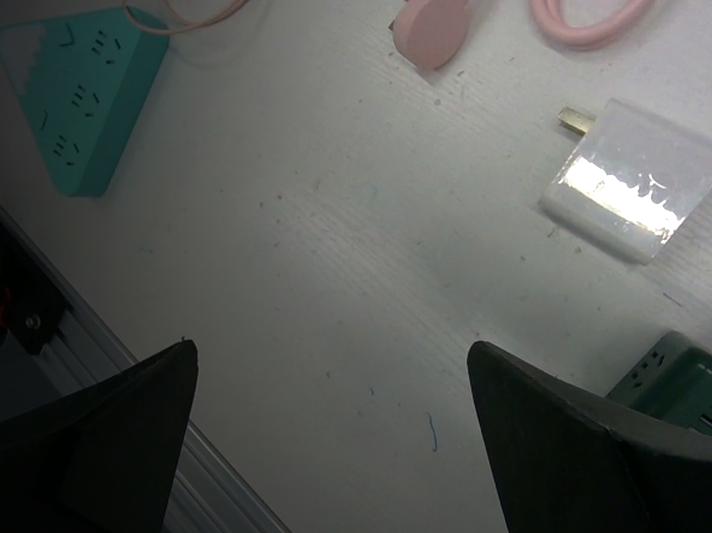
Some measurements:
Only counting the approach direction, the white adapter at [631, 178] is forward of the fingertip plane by 9 centimetres.
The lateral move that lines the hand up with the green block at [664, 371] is 13 centimetres right.
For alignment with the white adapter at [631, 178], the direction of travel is right.
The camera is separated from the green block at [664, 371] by 19 centimetres.
